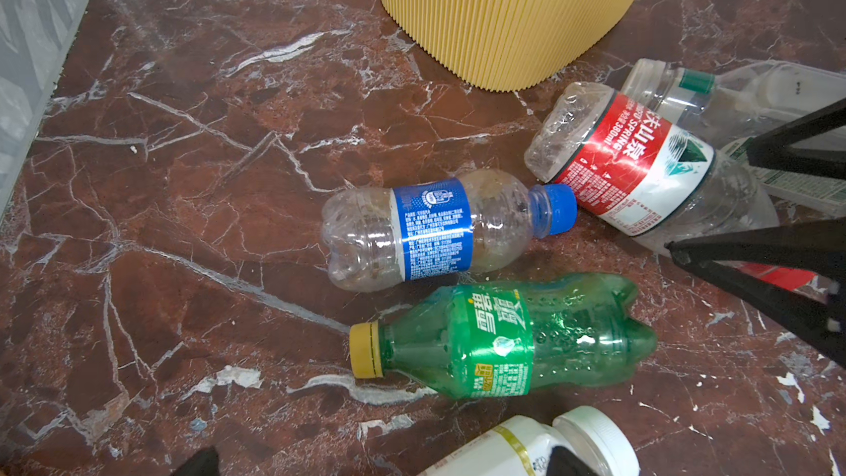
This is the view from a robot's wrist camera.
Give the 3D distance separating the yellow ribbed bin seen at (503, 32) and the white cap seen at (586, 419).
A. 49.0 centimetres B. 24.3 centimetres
B. 24.3 centimetres
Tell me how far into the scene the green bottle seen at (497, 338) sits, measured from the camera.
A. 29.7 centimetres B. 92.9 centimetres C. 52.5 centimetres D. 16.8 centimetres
D. 16.8 centimetres
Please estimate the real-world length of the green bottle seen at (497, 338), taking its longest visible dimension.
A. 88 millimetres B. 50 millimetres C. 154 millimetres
C. 154 millimetres
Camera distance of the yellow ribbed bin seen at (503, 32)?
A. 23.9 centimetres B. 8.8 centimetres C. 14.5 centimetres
A. 23.9 centimetres
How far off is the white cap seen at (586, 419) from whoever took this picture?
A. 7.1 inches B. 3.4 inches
A. 7.1 inches
